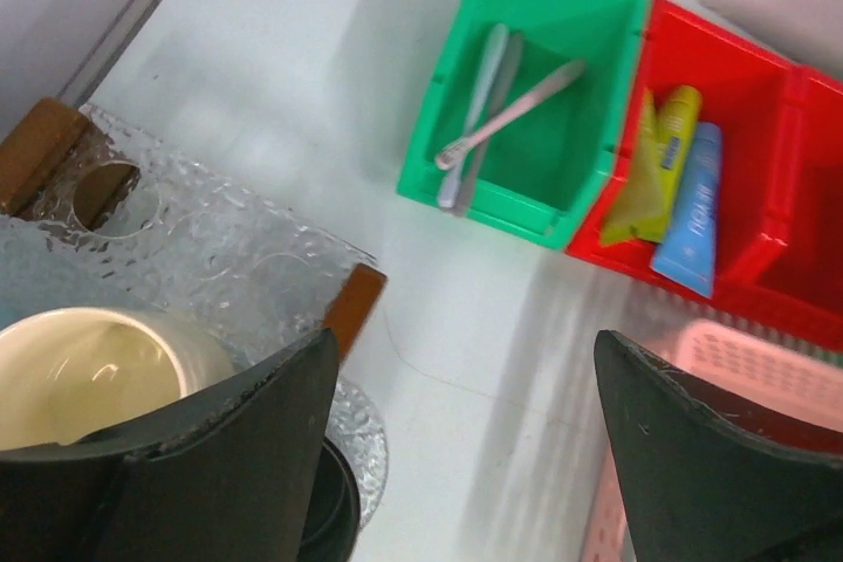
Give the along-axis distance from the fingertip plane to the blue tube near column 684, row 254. 15.3 cm.
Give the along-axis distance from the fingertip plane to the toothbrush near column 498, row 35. 30.8 cm.
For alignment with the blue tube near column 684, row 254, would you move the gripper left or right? Right.
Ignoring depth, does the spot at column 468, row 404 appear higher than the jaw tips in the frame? No.
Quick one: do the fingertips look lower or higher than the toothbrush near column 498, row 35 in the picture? Lower.
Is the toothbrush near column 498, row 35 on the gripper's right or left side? Right.
